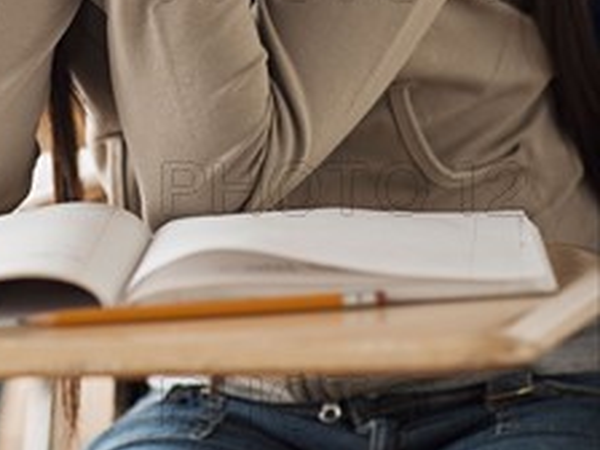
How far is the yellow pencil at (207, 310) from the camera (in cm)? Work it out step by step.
Edge pixels: (32, 319), (385, 299)
True span across the line of sight ≈ 14.7 cm
Apparent span = √((385 - 32)² + (319 - 299)²) = 354 px
Focal length ≈ 4250 px
Distance = focal length · true span / apparent span = 4250 · 14.7 / 354 = 176.5 cm
